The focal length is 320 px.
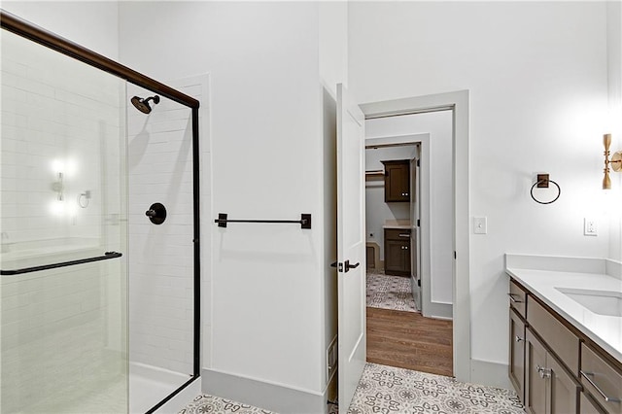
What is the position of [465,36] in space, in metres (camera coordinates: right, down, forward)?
(1.14, -1.26, 2.36)

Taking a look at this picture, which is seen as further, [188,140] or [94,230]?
[188,140]

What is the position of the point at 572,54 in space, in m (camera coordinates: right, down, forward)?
(1.75, -1.01, 2.12)

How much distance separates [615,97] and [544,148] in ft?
1.50

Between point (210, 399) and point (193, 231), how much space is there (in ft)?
3.79

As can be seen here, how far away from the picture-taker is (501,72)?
2.28 m

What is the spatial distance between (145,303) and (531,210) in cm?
288

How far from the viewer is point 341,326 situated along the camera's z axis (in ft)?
6.17

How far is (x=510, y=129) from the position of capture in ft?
7.39

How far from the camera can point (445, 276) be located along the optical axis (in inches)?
144

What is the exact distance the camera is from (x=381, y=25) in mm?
2580

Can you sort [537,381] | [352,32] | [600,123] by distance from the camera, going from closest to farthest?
[537,381] → [600,123] → [352,32]

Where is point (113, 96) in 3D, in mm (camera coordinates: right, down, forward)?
(-1279, -714, 2062)

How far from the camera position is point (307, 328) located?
1.98m

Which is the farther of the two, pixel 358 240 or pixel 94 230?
pixel 358 240

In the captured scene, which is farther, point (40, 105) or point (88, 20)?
point (88, 20)

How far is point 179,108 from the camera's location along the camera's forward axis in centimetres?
228

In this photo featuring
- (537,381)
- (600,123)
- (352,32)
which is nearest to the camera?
(537,381)

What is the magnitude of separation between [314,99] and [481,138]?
4.21 ft

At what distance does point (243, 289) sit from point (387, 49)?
7.06 ft

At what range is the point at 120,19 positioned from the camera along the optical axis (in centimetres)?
259

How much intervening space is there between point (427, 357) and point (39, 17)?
3.82 m

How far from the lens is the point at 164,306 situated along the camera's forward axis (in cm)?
235
